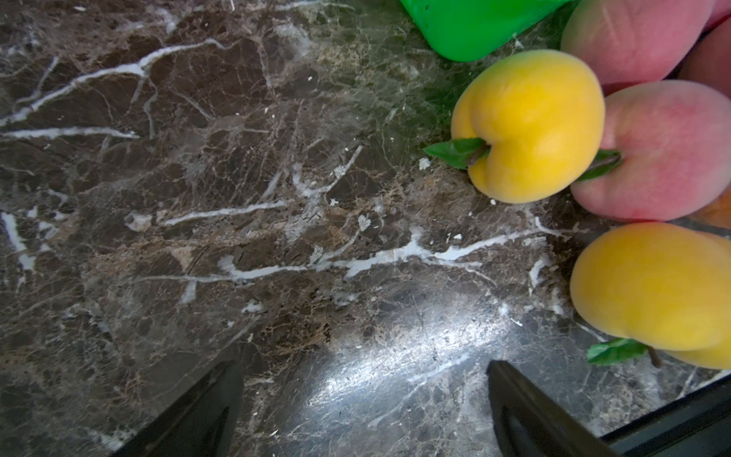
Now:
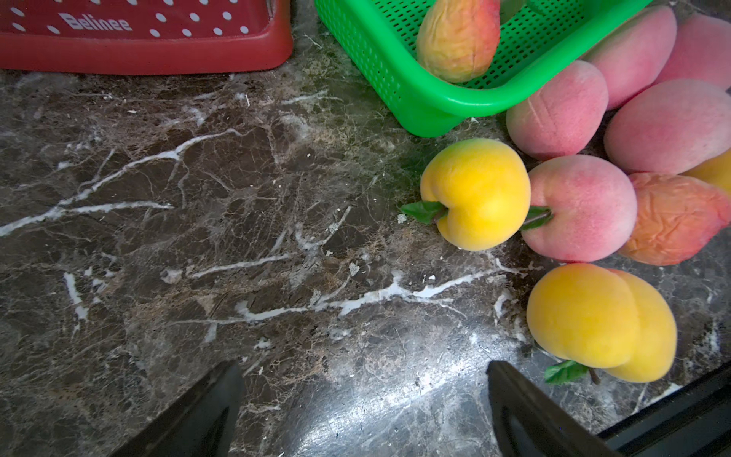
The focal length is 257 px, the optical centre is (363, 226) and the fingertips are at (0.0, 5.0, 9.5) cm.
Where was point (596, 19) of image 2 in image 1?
out of view
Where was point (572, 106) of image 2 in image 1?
[667, 11]
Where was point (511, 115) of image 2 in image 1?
[572, 32]
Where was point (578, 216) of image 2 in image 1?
[664, 159]
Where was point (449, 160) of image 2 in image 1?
[500, 75]
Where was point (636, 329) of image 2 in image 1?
out of view
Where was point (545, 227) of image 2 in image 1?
[608, 177]
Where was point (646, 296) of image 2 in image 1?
out of view
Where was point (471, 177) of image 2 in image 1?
[533, 97]
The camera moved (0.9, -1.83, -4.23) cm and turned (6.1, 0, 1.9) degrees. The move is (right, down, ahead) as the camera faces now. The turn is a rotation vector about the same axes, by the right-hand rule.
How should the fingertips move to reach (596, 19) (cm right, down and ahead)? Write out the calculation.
Match in image 1: out of view, so can't triangulate
Estimated depth ≈ 18.4 cm
Right of the camera ≈ 16.8 cm
Down from the camera ≈ -13.9 cm
Offset = (right, down, depth) - fingertips = (16.8, -13.9, 18.4) - (0.0, 5.0, 9.5) = (16.8, -18.9, 8.9) cm
Between the fingers? no
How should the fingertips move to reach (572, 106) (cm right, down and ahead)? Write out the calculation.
Match in image 1: (667, 11)
Lens distortion: small
Without the rotation = (667, 11) rotated by (-6.1, 0, -1.9) degrees = (637, 45)
Shift in x = 637 - 572 = 65 px
Pixels from centre = 637 - 363 = 274 px
Depth = (focal length · move right - pixels from centre · move ahead) / shift = (257 · 0.9 - 274 · (-4.23)) / 65 = (231.3 - (-1159.02)) / 65 = 1390.32 / 65 = 21.4 cm
Right of the camera ≈ 17.5 cm
Down from the camera ≈ -9.4 cm
Offset = (right, down, depth) - fingertips = (17.5, -9.4, 21.4) - (0.0, 5.0, 9.5) = (17.5, -14.4, 11.9) cm
Between the fingers? no
